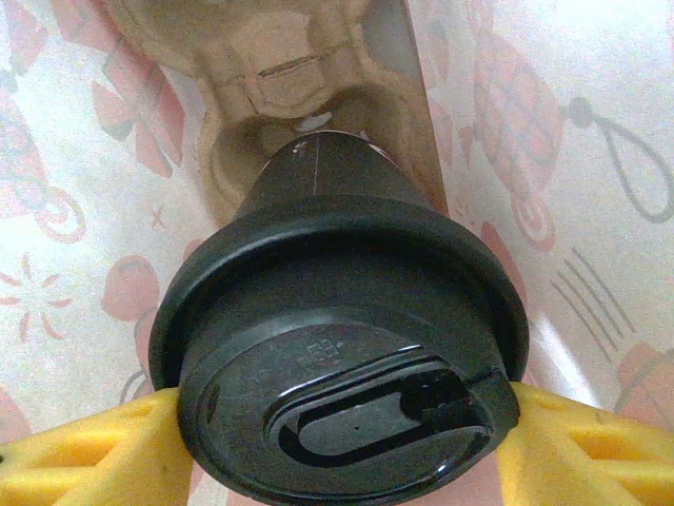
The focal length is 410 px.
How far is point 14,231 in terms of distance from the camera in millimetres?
100

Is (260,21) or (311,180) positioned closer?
(311,180)

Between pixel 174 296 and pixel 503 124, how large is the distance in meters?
0.082

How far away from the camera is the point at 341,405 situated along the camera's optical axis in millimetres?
79

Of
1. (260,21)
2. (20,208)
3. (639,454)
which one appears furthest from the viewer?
(260,21)

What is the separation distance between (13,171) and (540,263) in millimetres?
133

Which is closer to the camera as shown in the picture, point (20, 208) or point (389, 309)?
point (389, 309)

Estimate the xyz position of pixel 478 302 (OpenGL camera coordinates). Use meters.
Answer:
(0.029, -0.010, -0.085)

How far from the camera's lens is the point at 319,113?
17.1cm

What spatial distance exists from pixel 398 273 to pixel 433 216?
0.046 ft

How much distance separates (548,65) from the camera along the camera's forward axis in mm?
72

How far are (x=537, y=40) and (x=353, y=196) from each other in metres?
0.043

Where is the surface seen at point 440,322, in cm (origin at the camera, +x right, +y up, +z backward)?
(1.7, -1.2, -7.0)

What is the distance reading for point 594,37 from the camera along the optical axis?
59mm

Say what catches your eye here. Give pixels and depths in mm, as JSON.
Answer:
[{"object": "black plastic lid", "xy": [348, 412], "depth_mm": 80}, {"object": "cardboard cup carrier", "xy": [264, 63], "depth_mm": 156}, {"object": "lidded coffee cup", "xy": [328, 201], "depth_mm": 78}]

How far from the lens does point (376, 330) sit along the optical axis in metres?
0.069

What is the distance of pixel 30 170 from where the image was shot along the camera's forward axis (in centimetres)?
10.7

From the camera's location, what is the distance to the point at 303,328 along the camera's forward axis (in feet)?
0.225
